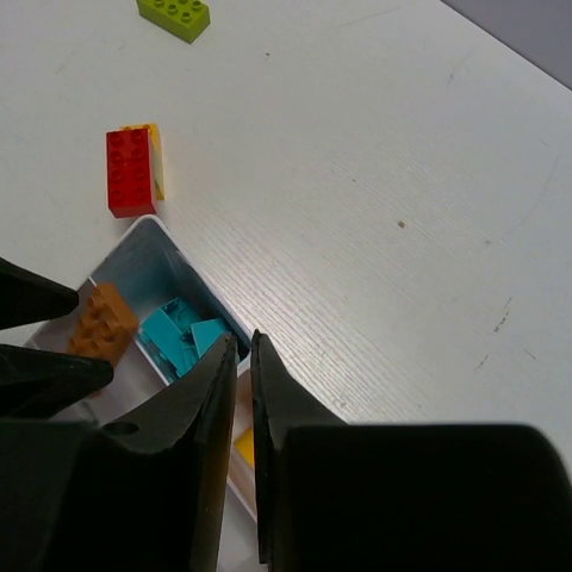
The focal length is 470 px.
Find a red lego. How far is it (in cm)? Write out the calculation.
Pixel: (132, 197)
Opposite edges: (107, 174), (152, 171)
Span in the image = sqrt((152 - 107)**2 + (174 - 171)**2) = 45 px
Physical span ~ 3.2 cm
Depth = focal length * physical span / span in the image = 470 * 3.2 / 45 = 33.4 cm
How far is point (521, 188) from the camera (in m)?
0.401
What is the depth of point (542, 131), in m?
0.417
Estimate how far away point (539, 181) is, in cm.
40.3
